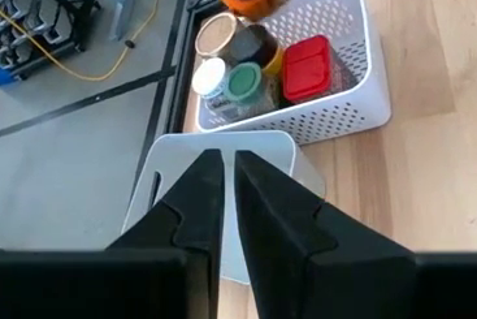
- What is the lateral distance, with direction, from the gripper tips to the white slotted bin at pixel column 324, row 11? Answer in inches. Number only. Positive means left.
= -5.4
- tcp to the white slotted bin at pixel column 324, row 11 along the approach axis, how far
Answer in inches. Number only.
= 14.7
